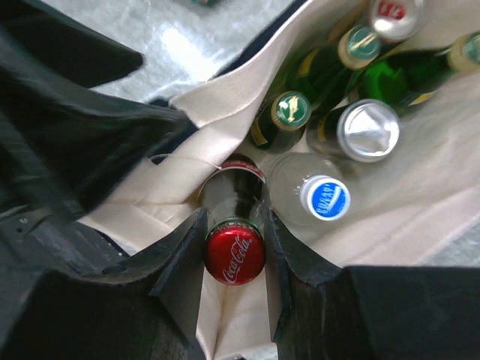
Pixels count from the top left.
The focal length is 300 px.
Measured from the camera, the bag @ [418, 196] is 0.218 meters away.
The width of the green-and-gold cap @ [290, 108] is 0.029 meters.
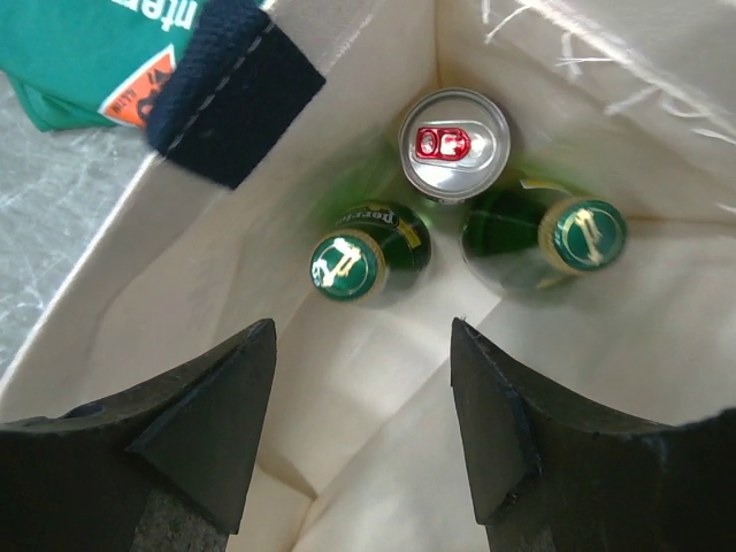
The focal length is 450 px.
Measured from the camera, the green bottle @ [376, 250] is 0.170 meters away.
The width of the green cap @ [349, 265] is 0.028 meters.
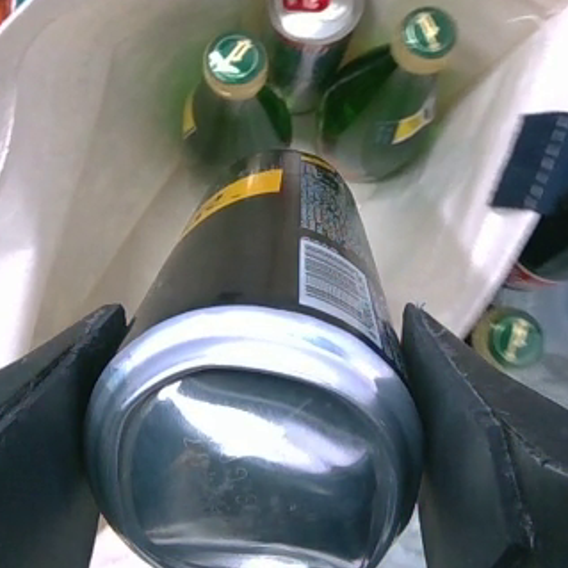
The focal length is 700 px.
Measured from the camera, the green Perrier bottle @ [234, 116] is 0.345 meters away.
